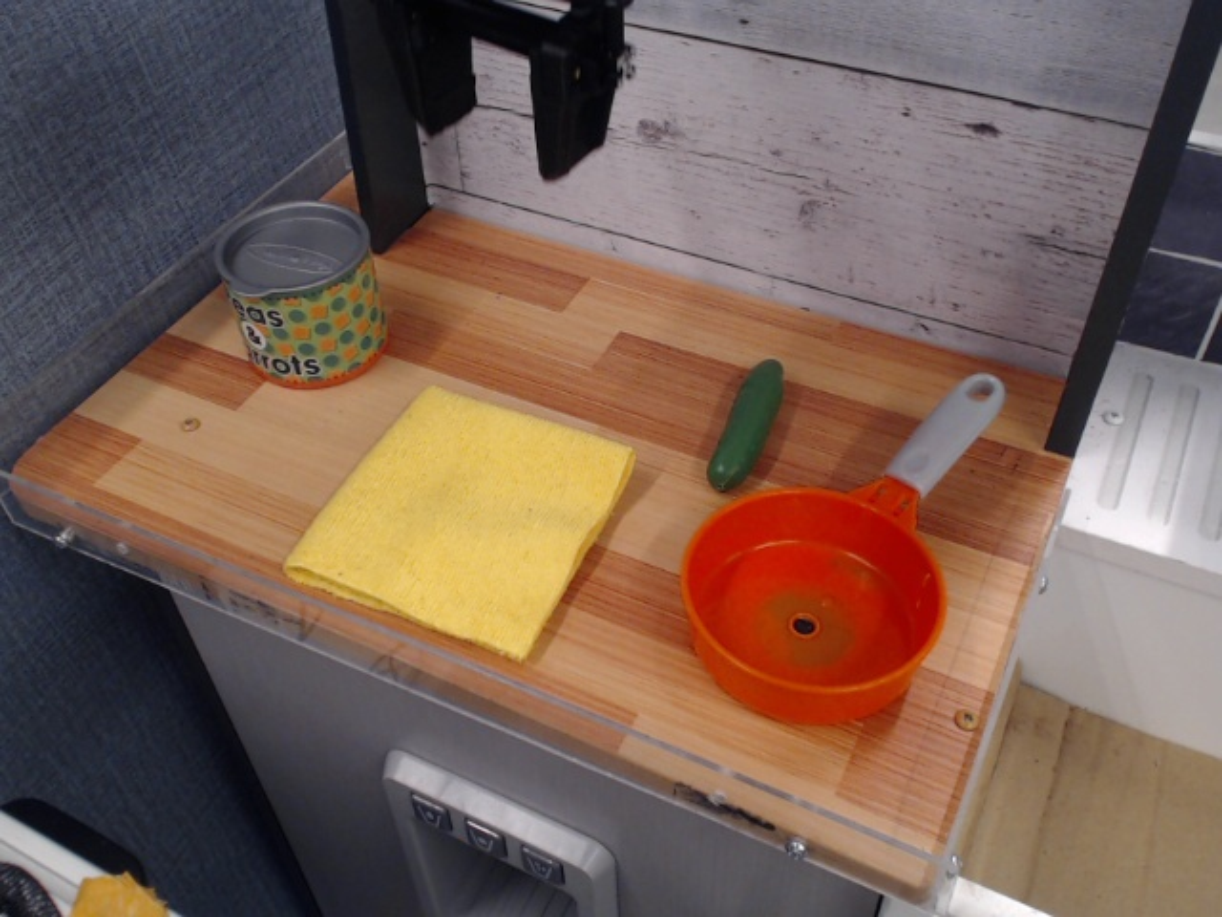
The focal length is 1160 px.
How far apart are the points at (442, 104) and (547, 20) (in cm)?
5.9
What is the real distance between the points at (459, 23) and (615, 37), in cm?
6.1
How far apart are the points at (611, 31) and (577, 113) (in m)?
0.029
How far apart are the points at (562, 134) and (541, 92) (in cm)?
1.5
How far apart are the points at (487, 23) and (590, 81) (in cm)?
4.1
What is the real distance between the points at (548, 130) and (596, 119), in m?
0.024
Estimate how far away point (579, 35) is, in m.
0.346
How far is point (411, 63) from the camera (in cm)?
38.8
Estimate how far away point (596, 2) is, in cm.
33.4
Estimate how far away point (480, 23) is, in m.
0.370
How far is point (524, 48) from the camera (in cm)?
36.5
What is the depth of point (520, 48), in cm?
36.6
